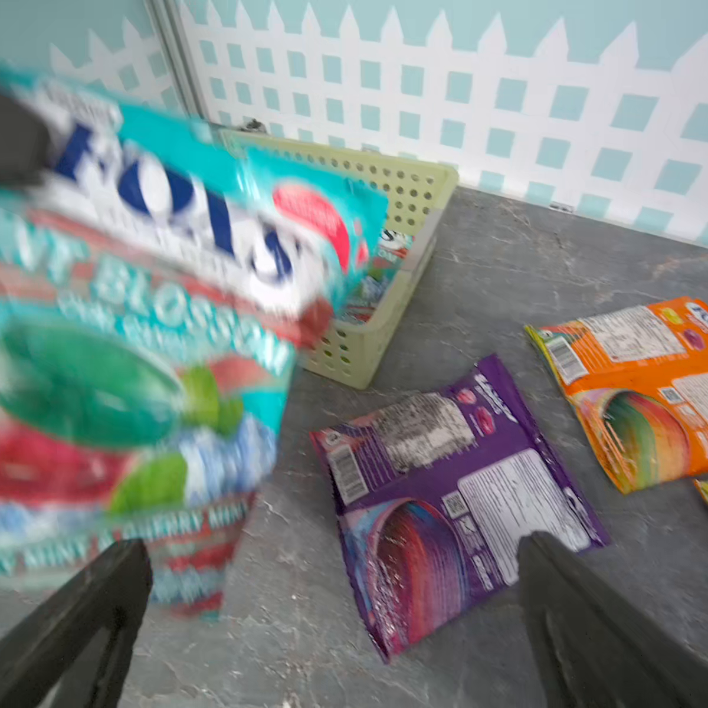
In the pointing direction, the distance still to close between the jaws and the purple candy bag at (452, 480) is 132 millimeters.
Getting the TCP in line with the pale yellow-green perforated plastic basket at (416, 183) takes 83 millimeters to the right and 44 millimeters up.
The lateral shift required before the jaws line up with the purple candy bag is 77 millimeters to the right.
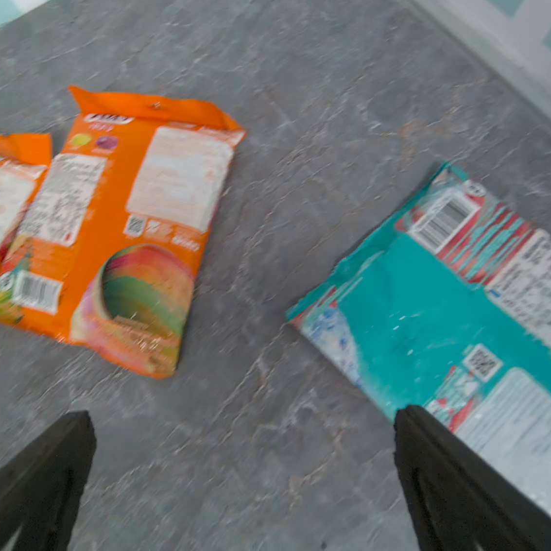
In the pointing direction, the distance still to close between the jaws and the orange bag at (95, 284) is 106 millimeters.
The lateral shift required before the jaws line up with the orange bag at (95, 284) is 91 millimeters to the left.
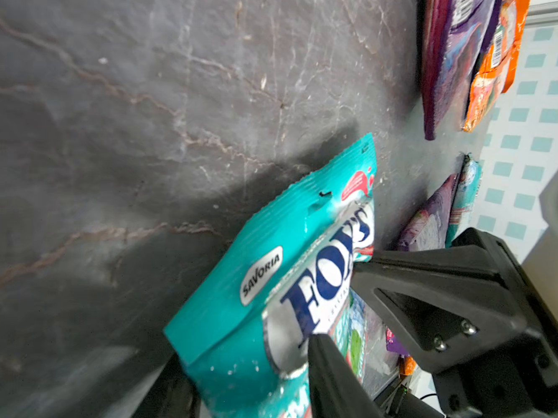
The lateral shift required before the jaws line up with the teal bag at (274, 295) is 7 millimeters to the right.
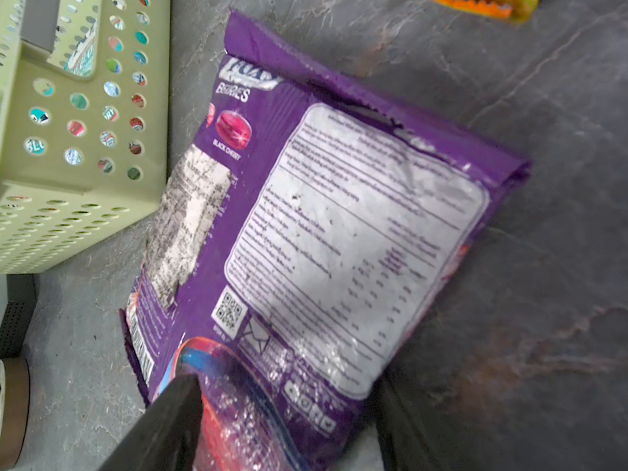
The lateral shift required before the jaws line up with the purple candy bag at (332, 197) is 13 millimeters to the right.
